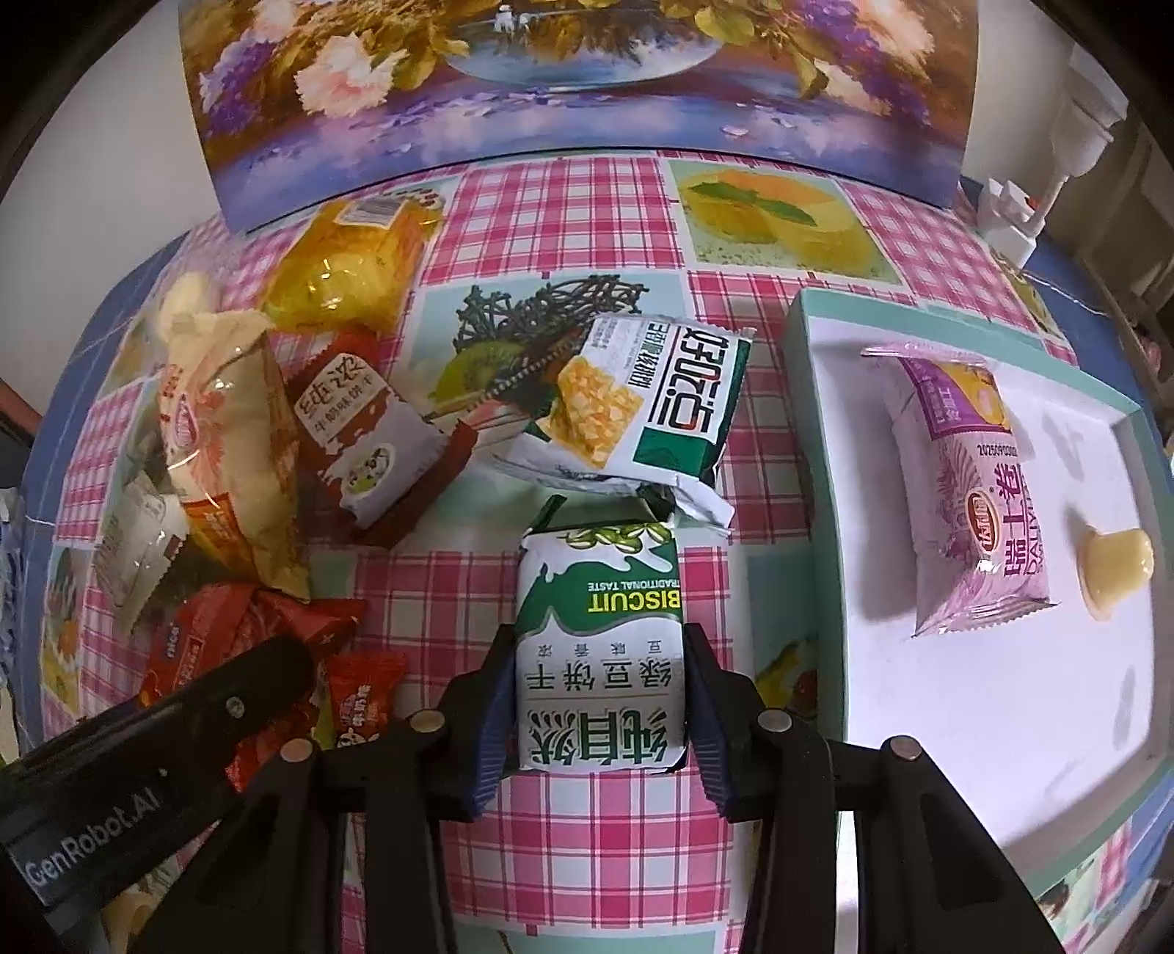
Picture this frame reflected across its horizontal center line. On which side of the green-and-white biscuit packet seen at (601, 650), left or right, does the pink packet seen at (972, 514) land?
right
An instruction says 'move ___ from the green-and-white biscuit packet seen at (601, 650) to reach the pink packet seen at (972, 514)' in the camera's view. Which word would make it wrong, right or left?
left
